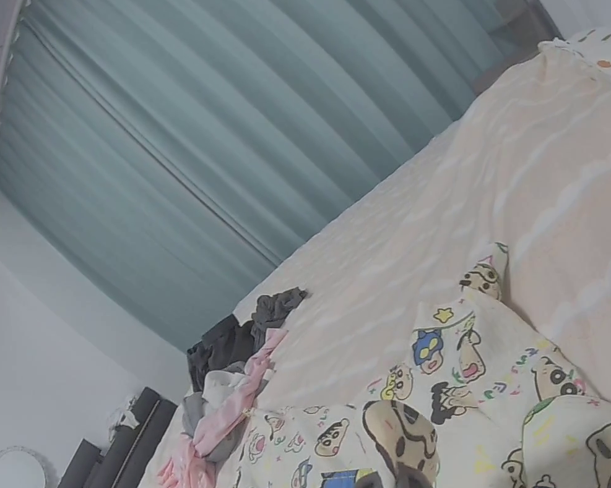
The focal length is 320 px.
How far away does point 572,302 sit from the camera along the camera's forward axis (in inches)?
6.81

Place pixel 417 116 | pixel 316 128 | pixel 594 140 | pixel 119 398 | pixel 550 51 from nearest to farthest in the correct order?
pixel 594 140, pixel 550 51, pixel 417 116, pixel 316 128, pixel 119 398

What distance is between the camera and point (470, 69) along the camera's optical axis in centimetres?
121.4

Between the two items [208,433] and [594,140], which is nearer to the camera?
[594,140]

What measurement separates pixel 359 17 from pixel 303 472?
1.506 meters

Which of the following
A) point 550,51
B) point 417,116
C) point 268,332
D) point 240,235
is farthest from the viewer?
point 240,235

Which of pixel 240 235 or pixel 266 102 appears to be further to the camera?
pixel 240 235

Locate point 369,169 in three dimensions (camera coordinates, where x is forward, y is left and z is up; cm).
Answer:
(151.5, -29.6, 35.8)

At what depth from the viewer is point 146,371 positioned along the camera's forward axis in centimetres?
253.9

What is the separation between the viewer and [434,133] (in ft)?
4.398

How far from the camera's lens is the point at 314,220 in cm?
174.3

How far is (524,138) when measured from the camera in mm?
297

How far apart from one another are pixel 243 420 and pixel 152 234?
1.848 metres

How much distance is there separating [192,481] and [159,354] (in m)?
2.474

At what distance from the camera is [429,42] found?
3.958 feet

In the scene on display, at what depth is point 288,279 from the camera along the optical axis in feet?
4.058

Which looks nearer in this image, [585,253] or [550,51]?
[585,253]

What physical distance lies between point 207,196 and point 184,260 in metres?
0.554

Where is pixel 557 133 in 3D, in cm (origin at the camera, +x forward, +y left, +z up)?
(24.2, -22.9, 11.8)

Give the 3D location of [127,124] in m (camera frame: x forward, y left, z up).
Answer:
(1.778, 1.037, 0.705)

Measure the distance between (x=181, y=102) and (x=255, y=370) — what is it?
148.3 cm

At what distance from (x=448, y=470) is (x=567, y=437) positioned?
0.346 feet

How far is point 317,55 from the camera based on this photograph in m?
1.336
